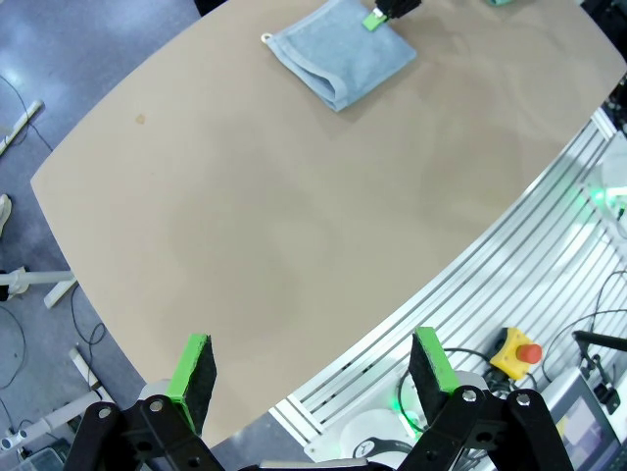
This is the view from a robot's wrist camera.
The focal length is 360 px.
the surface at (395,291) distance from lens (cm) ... 50.0
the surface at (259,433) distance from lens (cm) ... 132.8
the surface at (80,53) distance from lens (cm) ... 148.5
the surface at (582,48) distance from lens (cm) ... 52.0
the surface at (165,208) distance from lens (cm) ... 51.7
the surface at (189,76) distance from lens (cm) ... 53.0
